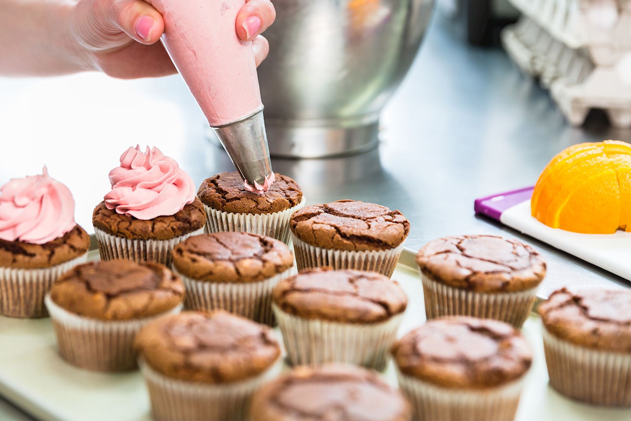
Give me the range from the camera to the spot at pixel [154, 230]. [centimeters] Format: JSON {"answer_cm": 66}
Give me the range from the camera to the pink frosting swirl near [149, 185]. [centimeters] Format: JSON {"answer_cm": 67}
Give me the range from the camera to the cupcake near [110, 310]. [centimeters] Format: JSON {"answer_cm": 56}
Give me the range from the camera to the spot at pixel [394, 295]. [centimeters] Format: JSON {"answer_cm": 59}
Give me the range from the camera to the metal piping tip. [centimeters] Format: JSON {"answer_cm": 68}
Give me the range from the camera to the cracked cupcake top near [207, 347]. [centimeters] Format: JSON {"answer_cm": 52}
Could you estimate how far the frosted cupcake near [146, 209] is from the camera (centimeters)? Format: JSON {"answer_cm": 67}
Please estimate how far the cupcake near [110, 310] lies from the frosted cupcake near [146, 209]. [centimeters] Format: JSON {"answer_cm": 12}
